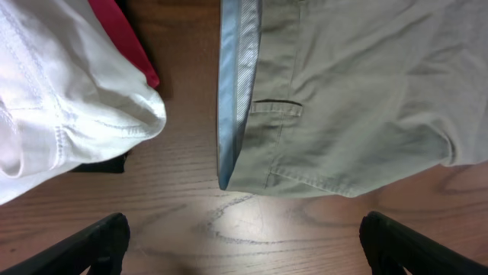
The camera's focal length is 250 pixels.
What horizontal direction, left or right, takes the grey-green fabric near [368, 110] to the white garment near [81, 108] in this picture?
left
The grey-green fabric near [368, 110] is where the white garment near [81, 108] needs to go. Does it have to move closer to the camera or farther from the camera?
farther
